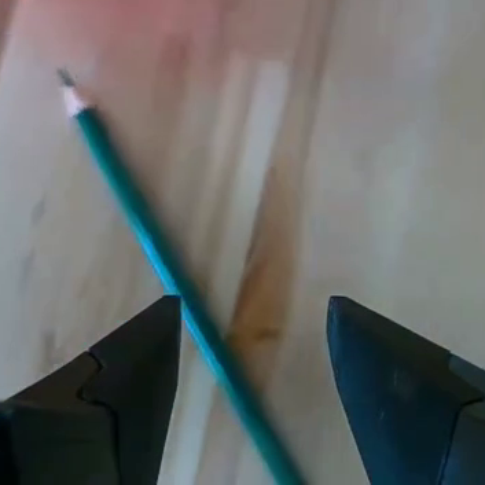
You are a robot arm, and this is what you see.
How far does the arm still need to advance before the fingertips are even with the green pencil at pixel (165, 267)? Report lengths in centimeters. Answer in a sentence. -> Looking down the gripper's axis, the fingertips are behind the green pencil at pixel (165, 267) by 2.5 centimetres.
